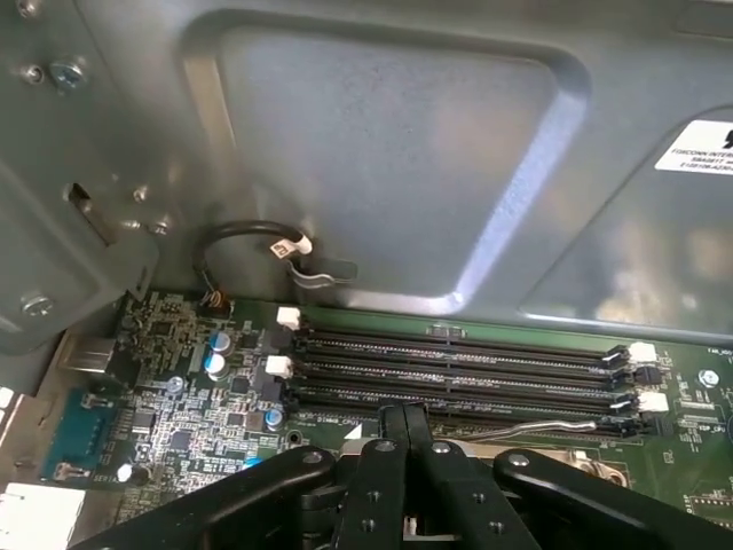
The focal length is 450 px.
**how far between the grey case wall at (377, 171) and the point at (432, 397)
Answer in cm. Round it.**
10 centimeters.

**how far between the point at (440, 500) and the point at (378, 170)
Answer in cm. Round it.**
9 centimeters.

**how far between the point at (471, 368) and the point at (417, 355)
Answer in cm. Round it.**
2 centimeters.

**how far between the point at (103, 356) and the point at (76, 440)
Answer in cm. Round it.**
3 centimeters.

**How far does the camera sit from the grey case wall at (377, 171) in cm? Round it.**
13 centimeters.

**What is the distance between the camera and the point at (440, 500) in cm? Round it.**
9 centimeters.

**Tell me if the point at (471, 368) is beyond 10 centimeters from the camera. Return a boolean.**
True

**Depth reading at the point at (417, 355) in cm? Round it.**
19 centimeters.

